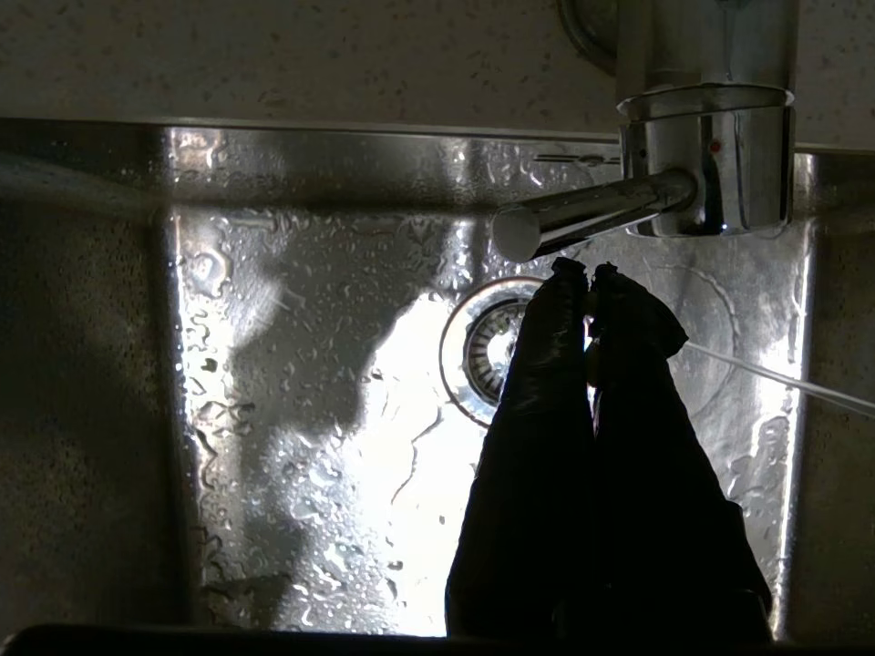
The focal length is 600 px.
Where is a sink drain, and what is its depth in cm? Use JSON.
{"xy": [481, 331], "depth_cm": 43.7}
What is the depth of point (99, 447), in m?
0.34
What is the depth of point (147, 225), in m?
0.37
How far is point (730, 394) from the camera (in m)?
0.49
